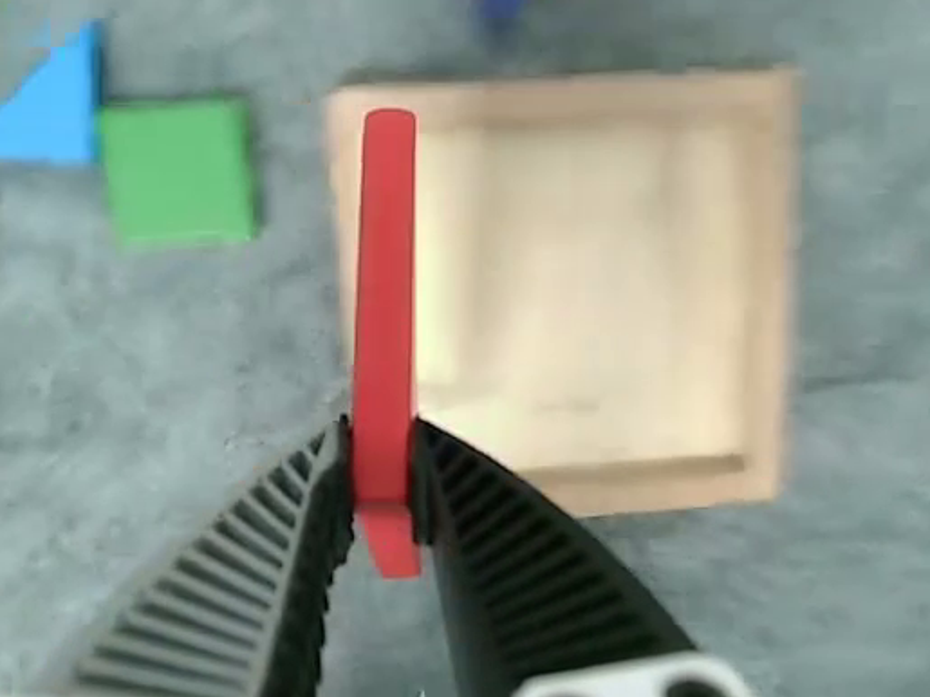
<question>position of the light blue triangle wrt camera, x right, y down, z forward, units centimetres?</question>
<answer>(-9.2, -4.7, 19.4)</answer>
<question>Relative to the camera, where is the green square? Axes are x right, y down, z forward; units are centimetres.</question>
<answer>(-6.1, -3.9, 19.4)</answer>
